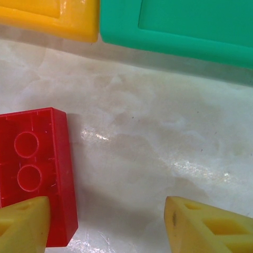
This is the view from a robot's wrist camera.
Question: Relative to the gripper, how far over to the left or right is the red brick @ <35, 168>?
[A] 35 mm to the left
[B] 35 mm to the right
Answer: A

